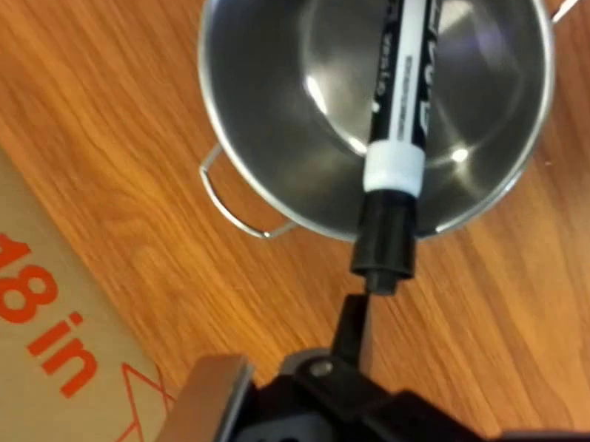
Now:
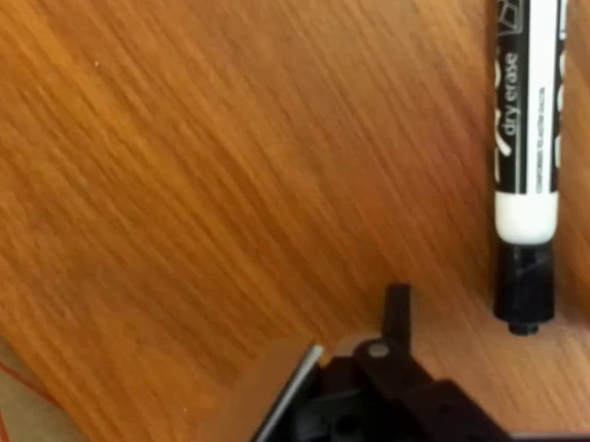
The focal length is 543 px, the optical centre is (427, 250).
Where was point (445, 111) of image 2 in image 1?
[421, 342]
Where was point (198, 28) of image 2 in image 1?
[290, 278]
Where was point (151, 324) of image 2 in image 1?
hidden
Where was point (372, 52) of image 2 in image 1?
[383, 307]
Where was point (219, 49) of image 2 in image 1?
[300, 290]
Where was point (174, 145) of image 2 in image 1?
[271, 327]
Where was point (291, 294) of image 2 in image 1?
hidden
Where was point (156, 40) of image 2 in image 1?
[267, 279]
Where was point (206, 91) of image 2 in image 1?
[291, 307]
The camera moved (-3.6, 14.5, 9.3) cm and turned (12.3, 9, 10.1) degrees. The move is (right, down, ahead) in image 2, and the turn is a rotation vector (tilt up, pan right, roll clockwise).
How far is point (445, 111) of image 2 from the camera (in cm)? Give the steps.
In image 1: (421, 342)
Lens distortion: small
With the camera's turn undone = (421, 342) rotated by (-12.3, -9, -10.1) degrees = (360, 477)
Parallax in y = 477 − 111 = 366 px
Pixels from centre = 477 − 250 = 227 px
Depth = (focal length × move down − pixels from centre × move ahead) / parallax = (543 × 14.5 − 227 × 9.3) / 366 = (7873.5 − 2111.1) / 366 = 5762.4 / 366 = 15.7 cm
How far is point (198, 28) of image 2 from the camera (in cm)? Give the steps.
In image 1: (290, 278)
Lens distortion: small
With the camera's turn undone = (290, 278) rotated by (-12.3, -9, -10.1) degrees = (206, 437)
Parallax in y = 437 − 28 = 409 px
Pixels from centre = 437 − 250 = 187 px
Depth = (focal length × move down − pixels from centre × move ahead) / parallax = (543 × 14.5 − 187 × 9.3) / 409 = (7873.5 − 1739.1) / 409 = 6134.4 / 409 = 15.0 cm
